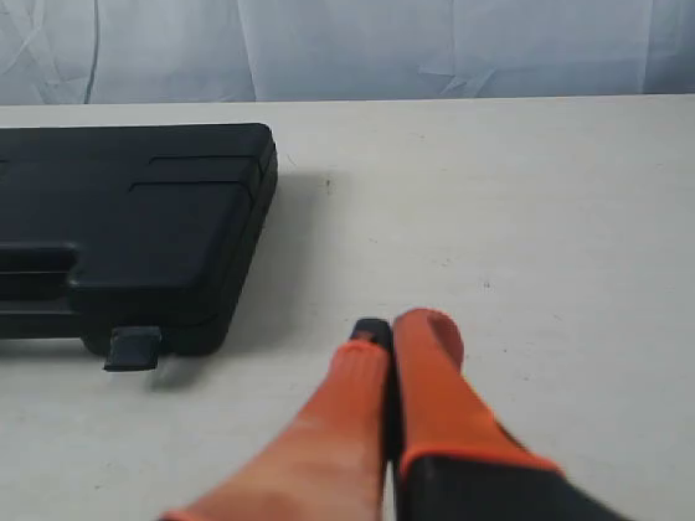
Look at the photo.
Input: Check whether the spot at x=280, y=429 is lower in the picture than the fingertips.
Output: yes
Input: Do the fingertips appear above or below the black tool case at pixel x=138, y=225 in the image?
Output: below
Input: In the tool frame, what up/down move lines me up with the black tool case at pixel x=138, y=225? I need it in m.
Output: down 0.080 m
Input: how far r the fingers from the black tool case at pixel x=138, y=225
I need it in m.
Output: about 0.312 m
